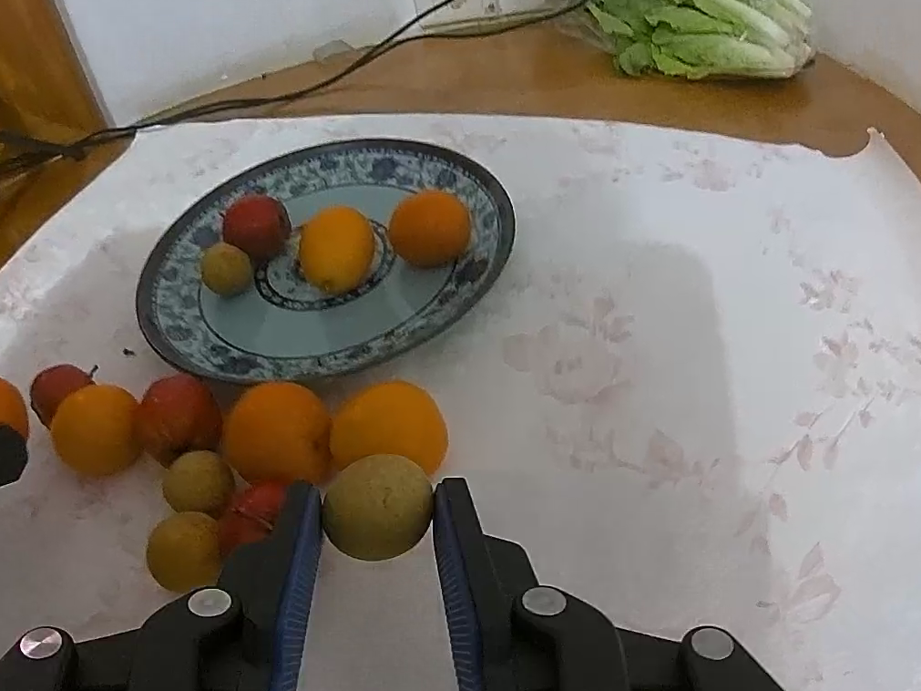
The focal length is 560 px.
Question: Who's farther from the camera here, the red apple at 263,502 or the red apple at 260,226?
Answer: the red apple at 260,226

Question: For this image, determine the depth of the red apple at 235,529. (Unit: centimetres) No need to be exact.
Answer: approximately 15 centimetres

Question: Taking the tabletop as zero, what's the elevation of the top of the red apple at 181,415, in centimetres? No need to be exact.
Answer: approximately 3 centimetres

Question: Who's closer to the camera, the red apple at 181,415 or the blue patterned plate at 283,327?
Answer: the red apple

